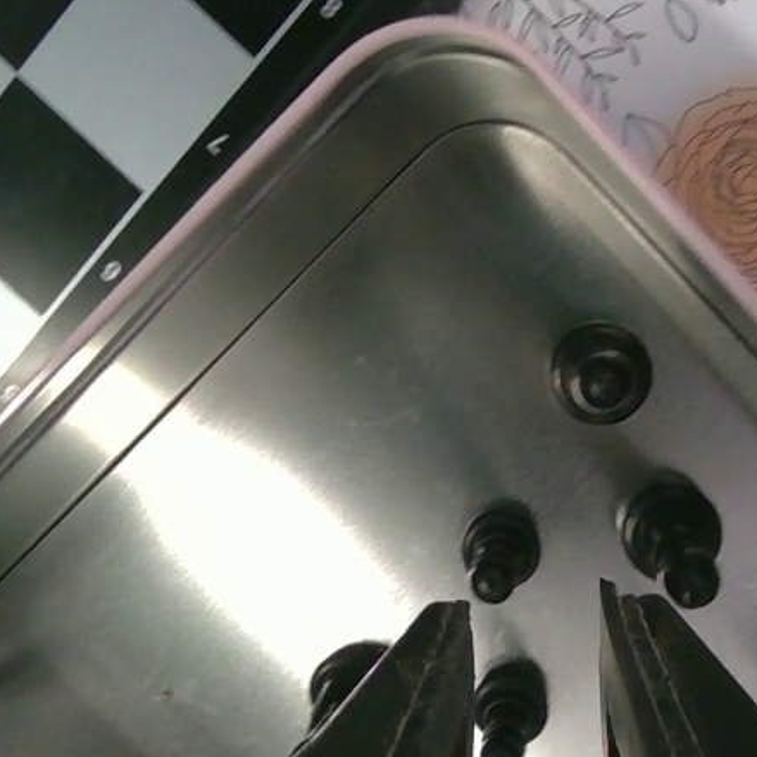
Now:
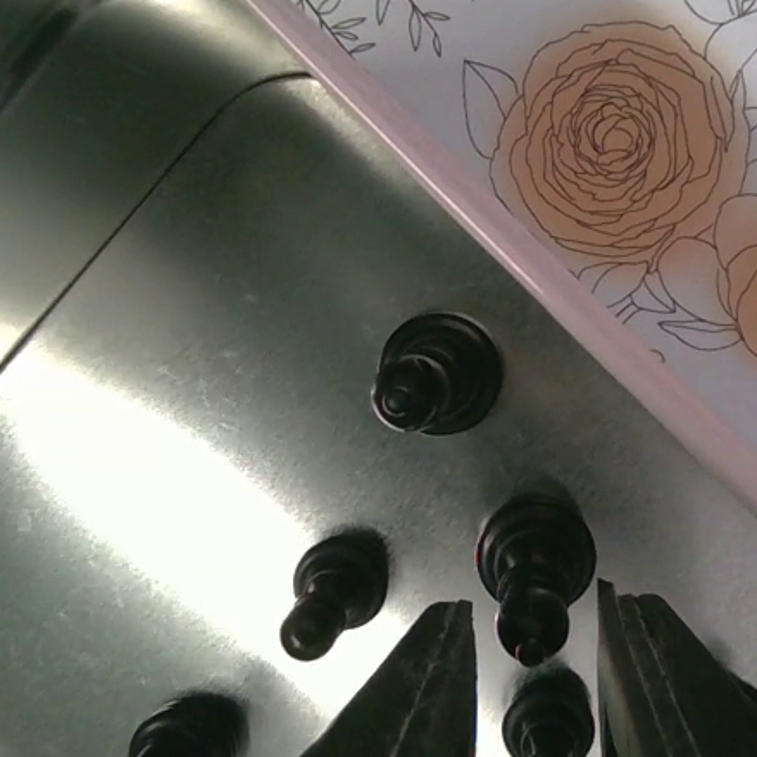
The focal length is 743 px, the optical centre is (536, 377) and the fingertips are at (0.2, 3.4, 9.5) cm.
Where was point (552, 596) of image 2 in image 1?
[707, 555]
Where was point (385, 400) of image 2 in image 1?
[589, 386]
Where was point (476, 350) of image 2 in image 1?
[636, 354]
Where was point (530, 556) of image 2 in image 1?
[673, 526]
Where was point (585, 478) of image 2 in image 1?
[715, 467]
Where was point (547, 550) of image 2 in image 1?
[688, 522]
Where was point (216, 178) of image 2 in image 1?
[420, 199]
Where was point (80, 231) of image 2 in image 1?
[278, 272]
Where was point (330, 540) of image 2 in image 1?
[493, 512]
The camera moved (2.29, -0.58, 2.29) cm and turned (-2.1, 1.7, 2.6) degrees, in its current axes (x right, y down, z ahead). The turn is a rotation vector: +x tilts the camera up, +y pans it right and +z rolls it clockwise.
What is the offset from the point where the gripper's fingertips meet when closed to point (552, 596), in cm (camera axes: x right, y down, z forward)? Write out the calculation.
Match in image 1: (707, 555)
Lens distortion: small
Without the rotation = (707, 555) rotated by (2.1, -1.7, -2.6) degrees = (690, 518)
Parallax in x = 690 − 552 = 138 px
Pixels from centre = 690 − 536 = 154 px
Depth = (focal length × move right − pixels from centre × move ahead) / parallax = (743 × 2.29 − 154 × 2.29) / 138 = (1701.47 − 352.66) / 138 = 1348.81 / 138 = 9.8 cm
Right of the camera = (x − centre x) × depth / focal length = (552 − 536) × 9.8 / 743 = 0.2 cm
Down from the camera = (y − centre y) × depth / focal length = (596 − 377) × 9.8 / 743 = 2.9 cm
Offset = (right, down, depth) − fingertips = (0.2, 2.9, 9.8) − (0.2, 3.4, 9.5) = (0.0, -0.5, 0.3) cm
Is that point where the fingertips would close? yes
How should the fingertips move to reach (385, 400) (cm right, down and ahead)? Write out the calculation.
Match in image 1: (589, 386)
Lens distortion: small
Without the rotation = (589, 386) rotated by (2.1, -1.7, -2.6) degrees = (567, 357)
Parallax in x = 567 − 385 = 182 px
Pixels from centre = 567 − 536 = 31 px
Depth = (focal length × move right − pixels from centre × move ahead) / parallax = (743 × 2.29 − 31 × 2.29) / 182 = (1701.47 − 70.99) / 182 = 1630.48 / 182 = 9.0 cm
Right of the camera = (x − centre x) × depth / focal length = (385 − 536) × 9.0 / 743 = -1.8 cm
Down from the camera = (y − centre y) × depth / focal length = (400 − 377) × 9.0 / 743 = 0.3 cm
Offset = (right, down, depth) − fingertips = (-1.8, 0.3, 9.0) − (0.2, 3.4, 9.5) = (-2.0, -3.1, -0.5) cm
Is that point where the fingertips would close? no
